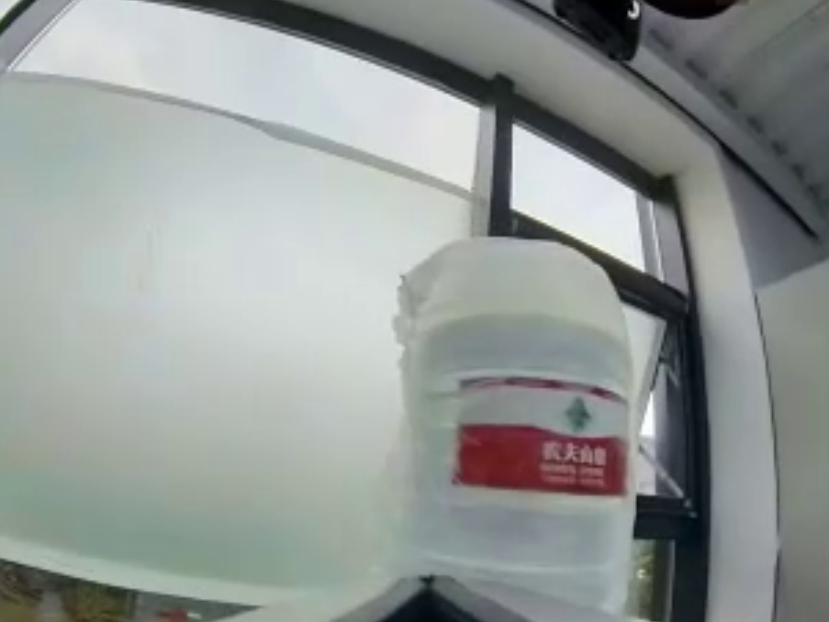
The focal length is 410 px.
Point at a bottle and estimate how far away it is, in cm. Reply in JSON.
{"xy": [516, 419], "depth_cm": 35.3}
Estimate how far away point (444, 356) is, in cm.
39.2
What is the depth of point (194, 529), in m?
0.786
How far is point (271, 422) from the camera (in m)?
0.901
